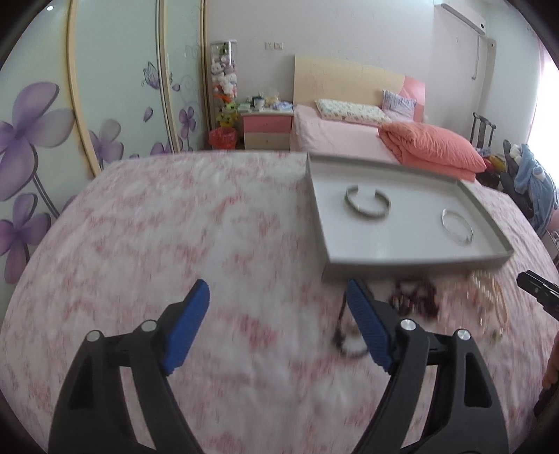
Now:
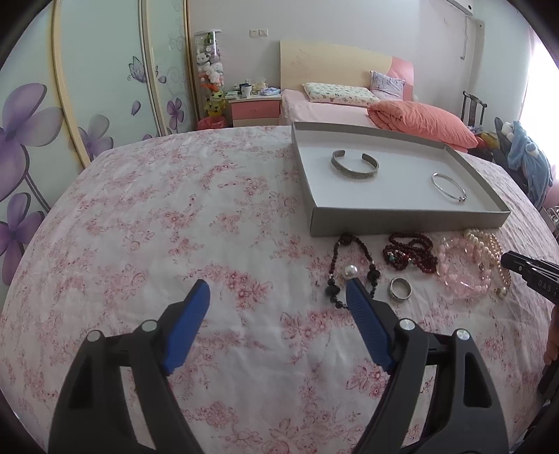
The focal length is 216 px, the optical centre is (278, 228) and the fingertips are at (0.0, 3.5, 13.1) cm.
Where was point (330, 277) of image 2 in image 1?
[337, 326]
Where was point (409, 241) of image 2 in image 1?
[415, 287]
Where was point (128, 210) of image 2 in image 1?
[138, 235]
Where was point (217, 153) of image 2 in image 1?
[229, 181]
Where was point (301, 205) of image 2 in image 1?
[313, 248]
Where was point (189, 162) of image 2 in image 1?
[201, 189]
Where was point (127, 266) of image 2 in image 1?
[138, 297]
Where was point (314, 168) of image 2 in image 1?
[328, 207]
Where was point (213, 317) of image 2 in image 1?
[225, 358]
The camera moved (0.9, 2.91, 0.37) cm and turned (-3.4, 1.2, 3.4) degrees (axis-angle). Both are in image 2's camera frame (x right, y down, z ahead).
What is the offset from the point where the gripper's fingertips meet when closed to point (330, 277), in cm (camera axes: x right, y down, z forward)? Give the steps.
Same point in image 1: (337, 326)
Lens distortion: too large to triangulate
Depth by eye ≈ 15.6 cm
Right of the camera ≈ 3.9 cm
Down from the camera ≈ 3.8 cm
From the fingertips = (right, down, depth) − fingertips = (3.9, 3.8, 15.6) − (0.0, 3.5, 13.1) = (3.9, 0.3, 2.5) cm
Between the fingers? no
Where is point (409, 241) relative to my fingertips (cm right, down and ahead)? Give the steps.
Same point in image 1: (415, 287)
Lens distortion: too large to triangulate
Depth by eye ≈ 18.7 cm
Right of the camera ≈ 13.2 cm
Down from the camera ≈ 1.4 cm
From the fingertips = (right, down, depth) − fingertips = (13.2, 1.4, 18.7) − (0.0, 3.5, 13.1) = (13.2, -2.1, 5.6) cm
Between the fingers? no
